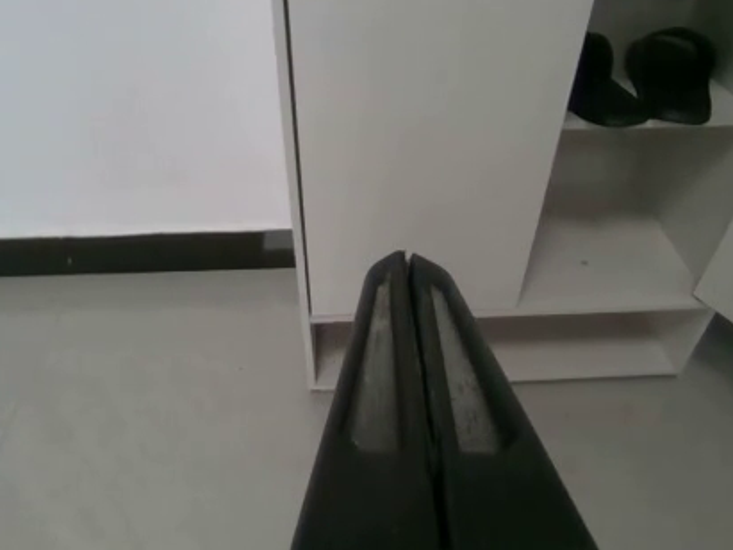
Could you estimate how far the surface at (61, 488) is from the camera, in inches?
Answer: 25.4 in, roughly.
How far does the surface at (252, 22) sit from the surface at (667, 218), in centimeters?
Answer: Close to 57.2 cm.
